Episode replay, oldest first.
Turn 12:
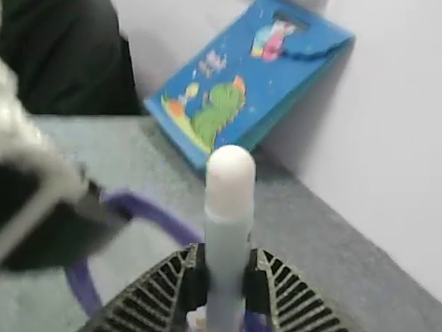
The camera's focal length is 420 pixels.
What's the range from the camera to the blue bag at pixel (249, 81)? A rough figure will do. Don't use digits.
twenty-two inches

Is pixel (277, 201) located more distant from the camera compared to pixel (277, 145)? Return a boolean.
false

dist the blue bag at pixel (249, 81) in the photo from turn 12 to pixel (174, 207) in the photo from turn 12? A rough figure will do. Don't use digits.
eight inches

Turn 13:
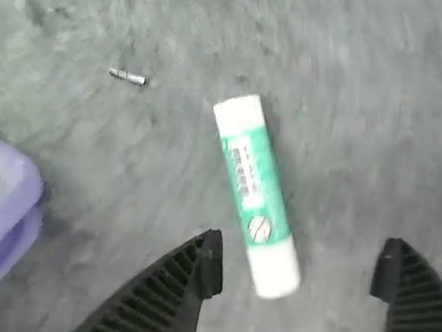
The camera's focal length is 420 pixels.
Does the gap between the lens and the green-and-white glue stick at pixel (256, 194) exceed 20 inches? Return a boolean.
false

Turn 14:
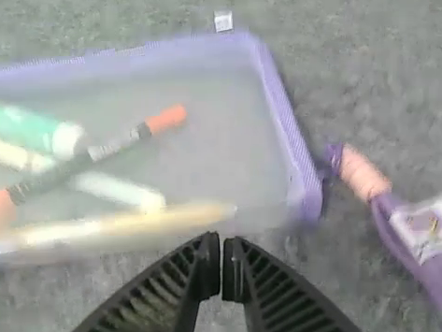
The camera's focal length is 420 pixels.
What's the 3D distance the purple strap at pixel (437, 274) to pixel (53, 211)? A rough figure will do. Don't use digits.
eight inches

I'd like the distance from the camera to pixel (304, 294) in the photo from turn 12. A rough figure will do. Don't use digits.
four inches

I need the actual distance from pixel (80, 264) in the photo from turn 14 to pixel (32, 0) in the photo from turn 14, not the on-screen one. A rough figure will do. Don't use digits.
eight inches

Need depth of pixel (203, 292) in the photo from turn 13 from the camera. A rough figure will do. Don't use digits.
five inches

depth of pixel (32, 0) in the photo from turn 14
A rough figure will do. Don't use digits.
thirteen inches

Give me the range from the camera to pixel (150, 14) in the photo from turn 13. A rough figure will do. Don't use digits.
seven inches

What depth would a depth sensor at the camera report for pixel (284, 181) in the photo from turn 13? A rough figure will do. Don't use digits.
eight inches

